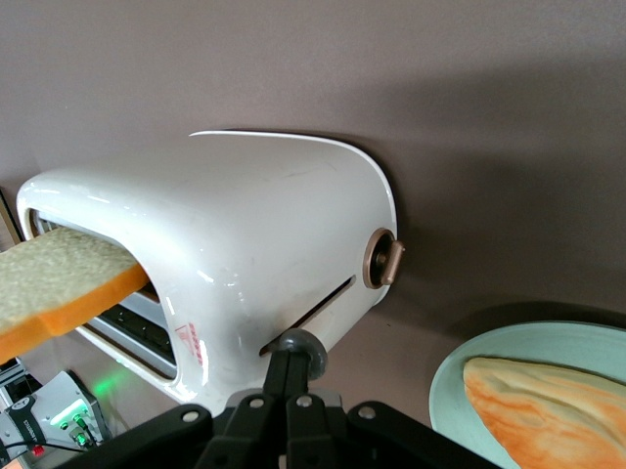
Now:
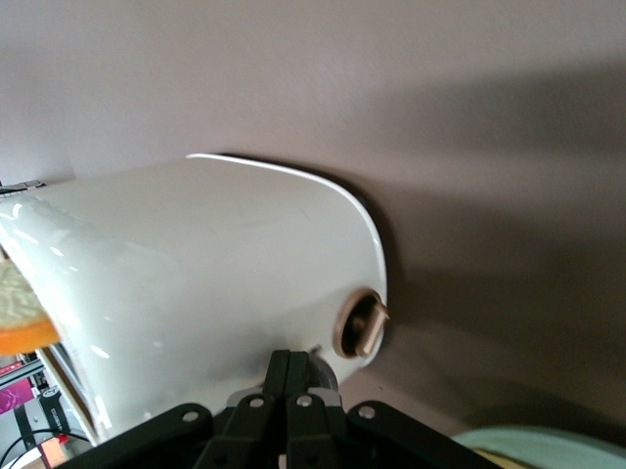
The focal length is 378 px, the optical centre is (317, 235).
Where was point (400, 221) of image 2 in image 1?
[404, 173]
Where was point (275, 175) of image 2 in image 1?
[290, 141]
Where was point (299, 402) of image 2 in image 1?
on the gripper
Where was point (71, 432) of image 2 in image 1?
[48, 442]
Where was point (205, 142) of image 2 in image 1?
[205, 121]
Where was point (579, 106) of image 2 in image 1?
[548, 65]
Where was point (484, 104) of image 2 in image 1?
[474, 68]
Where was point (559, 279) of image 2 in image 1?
[538, 204]
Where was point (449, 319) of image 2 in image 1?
[449, 252]
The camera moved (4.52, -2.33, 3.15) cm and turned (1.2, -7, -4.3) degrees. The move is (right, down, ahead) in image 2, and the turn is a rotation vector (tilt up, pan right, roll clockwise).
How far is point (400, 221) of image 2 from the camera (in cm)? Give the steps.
Same point in image 1: (404, 173)
Lens distortion: small
Without the rotation = (404, 173) rotated by (-1.2, 7, 4.3) degrees = (458, 188)
Disparity in x = 458 - 400 = 58 px
Pixels from centre = 458 - 317 = 141 px
Depth = (focal length * move right - pixels from centre * move ahead) / disparity = (378 * 4.52 - 141 * 3.15) / 58 = (1708.56 - 444.15) / 58 = 1264.41 / 58 = 21.8 cm
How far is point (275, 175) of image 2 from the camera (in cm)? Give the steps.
Same point in image 1: (290, 141)
Lens distortion: small
Without the rotation = (290, 141) rotated by (-1.2, 7, 4.3) degrees = (343, 149)
Disparity in x = 343 - 275 = 68 px
Pixels from centre = 343 - 317 = 26 px
Depth = (focal length * move right - pixels from centre * move ahead) / disparity = (378 * 4.52 - 26 * 3.15) / 68 = (1708.56 - 81.9) / 68 = 1626.66 / 68 = 23.9 cm
